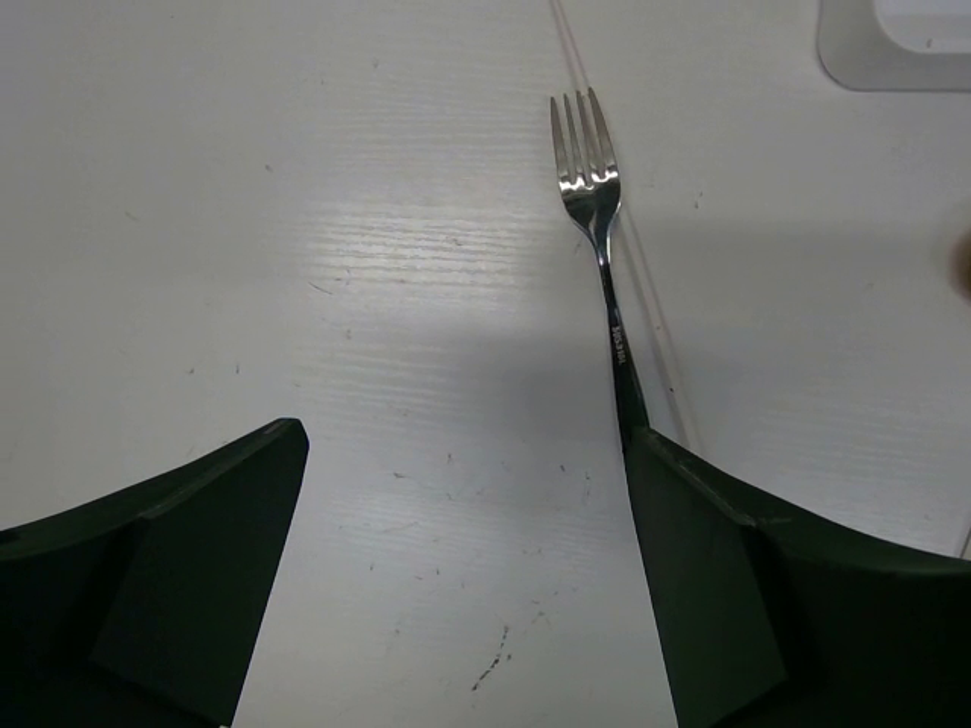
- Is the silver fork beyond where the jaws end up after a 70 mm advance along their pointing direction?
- Yep
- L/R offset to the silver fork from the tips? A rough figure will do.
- About 47 mm to the right.
